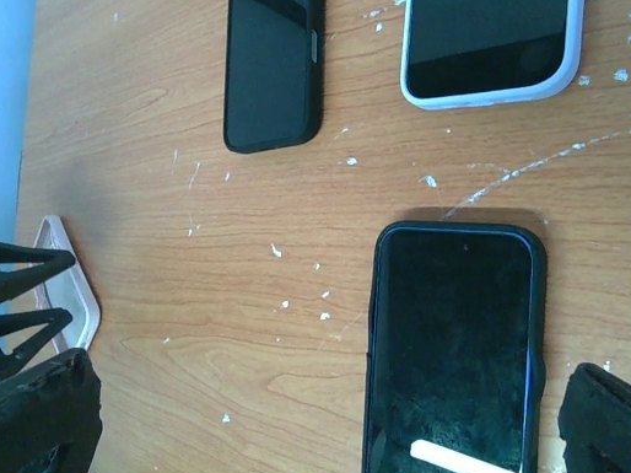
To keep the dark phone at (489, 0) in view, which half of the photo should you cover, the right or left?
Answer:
left
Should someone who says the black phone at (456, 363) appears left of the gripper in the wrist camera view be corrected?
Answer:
yes
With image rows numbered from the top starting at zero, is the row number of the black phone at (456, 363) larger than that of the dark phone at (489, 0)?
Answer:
yes
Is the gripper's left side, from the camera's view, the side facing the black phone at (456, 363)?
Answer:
no
